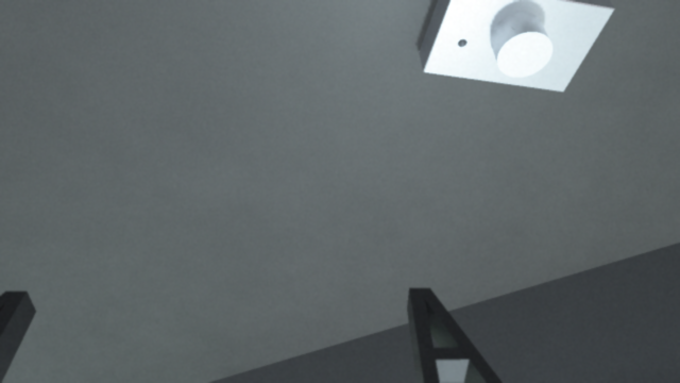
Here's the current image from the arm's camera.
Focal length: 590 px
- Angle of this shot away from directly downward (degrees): 49
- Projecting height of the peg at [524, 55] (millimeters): 15
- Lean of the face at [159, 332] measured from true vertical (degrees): 90
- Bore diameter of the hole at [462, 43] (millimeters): 5
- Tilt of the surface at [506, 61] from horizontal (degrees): 0
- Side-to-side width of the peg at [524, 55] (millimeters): 24
